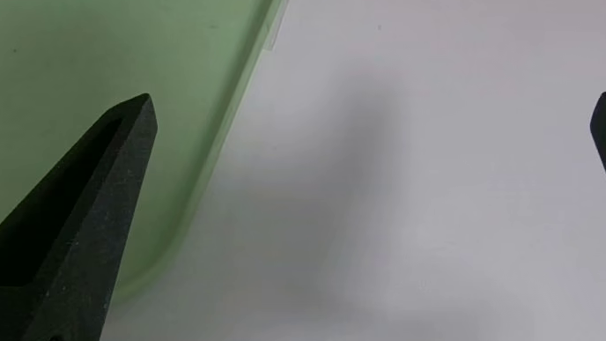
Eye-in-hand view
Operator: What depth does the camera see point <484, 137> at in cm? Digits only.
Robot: 22.8
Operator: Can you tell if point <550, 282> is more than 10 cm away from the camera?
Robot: Yes
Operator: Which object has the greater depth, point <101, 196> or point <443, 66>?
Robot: point <443, 66>
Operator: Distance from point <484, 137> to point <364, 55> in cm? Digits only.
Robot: 5.9
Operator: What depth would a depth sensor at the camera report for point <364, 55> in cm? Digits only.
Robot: 22.3
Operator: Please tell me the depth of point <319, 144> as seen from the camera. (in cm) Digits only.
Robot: 21.0
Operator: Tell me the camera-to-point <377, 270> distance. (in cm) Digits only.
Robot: 20.4
